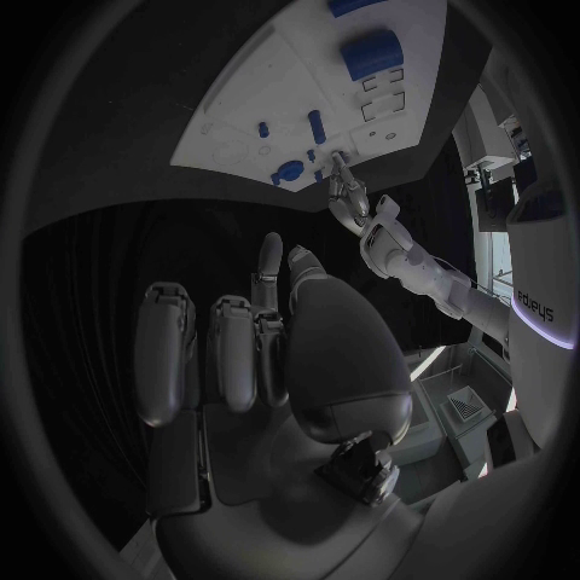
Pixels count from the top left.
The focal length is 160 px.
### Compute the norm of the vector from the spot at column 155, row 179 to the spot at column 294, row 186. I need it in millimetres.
364mm

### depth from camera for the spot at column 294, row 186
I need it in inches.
17.7in

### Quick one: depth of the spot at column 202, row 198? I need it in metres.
0.354m

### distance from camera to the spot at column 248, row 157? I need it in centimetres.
26.0cm

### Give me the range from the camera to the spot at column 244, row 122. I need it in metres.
0.163m

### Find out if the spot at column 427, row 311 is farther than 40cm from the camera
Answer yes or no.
Yes

